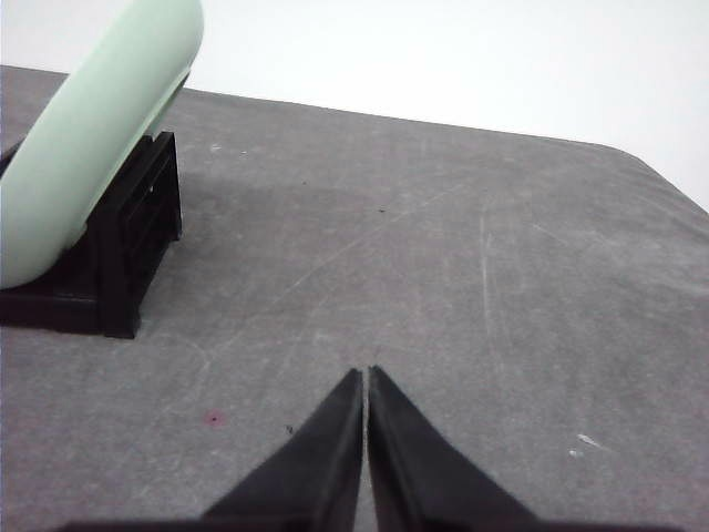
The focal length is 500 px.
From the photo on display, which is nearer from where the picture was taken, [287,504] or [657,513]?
[287,504]

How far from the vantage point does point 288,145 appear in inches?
21.99

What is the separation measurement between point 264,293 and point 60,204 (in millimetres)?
147

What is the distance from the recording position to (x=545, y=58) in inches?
26.30

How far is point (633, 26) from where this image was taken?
0.65 m

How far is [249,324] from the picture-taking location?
0.31 meters

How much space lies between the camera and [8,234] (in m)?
0.20

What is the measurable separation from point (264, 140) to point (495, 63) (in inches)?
13.11

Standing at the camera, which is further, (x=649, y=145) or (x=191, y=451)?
(x=649, y=145)

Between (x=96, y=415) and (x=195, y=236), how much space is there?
0.552ft

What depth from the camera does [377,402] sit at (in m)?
0.10

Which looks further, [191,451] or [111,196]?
[111,196]

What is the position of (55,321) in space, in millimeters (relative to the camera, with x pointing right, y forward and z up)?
(-169, 276, -31)

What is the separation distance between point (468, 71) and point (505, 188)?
218 mm

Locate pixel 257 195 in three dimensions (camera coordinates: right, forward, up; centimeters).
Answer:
(-9.6, 45.0, 6.2)

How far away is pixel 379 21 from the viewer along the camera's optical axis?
63.9 cm

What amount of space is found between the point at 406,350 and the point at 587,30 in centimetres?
55.8

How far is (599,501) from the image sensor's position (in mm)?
241

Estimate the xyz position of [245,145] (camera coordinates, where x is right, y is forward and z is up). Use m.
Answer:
(-0.128, 0.540, 0.128)

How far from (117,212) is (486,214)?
339 millimetres

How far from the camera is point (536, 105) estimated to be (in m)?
0.70

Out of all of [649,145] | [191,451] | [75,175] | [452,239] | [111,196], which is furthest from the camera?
[649,145]

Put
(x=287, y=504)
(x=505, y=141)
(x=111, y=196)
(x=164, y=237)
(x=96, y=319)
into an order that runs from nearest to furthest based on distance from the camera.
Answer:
(x=287, y=504)
(x=111, y=196)
(x=96, y=319)
(x=164, y=237)
(x=505, y=141)
